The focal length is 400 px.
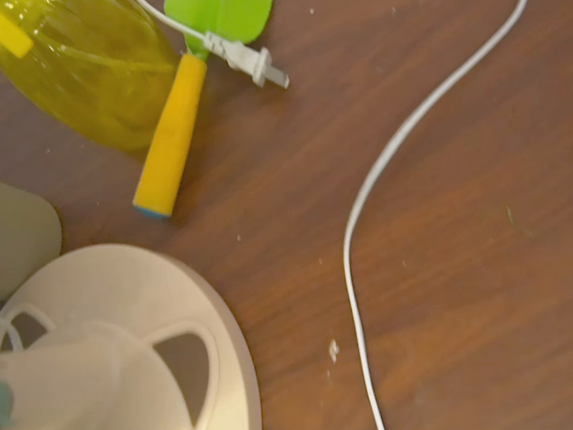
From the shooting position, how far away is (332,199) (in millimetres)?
254

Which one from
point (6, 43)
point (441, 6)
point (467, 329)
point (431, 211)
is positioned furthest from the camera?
point (441, 6)

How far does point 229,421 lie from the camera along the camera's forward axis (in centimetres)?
21.9

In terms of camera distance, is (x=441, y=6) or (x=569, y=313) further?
(x=441, y=6)

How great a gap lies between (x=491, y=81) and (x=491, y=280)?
111mm

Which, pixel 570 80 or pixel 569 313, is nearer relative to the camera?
pixel 569 313

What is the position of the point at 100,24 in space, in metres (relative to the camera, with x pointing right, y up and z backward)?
(-0.104, 0.098, -0.230)

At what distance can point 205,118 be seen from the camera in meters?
0.299

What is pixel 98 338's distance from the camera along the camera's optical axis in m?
0.243

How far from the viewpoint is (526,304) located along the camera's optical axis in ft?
0.681

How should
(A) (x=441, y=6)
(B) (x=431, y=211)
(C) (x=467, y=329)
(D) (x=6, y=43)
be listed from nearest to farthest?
(D) (x=6, y=43) → (C) (x=467, y=329) → (B) (x=431, y=211) → (A) (x=441, y=6)

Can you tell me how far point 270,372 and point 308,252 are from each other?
7.3 cm

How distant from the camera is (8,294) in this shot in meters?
0.280

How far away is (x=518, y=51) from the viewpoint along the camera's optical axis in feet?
0.793

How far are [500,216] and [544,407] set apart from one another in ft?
0.308

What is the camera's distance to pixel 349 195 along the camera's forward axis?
0.251m

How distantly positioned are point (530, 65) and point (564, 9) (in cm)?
3.7

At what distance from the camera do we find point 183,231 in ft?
0.924

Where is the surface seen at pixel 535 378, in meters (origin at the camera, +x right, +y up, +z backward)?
(0.127, -0.078, -0.198)

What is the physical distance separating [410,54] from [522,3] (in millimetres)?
67

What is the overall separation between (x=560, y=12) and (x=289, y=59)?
0.164 metres

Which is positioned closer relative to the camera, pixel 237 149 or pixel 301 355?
pixel 301 355

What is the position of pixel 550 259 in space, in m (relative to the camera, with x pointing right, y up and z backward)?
(0.139, -0.022, -0.210)
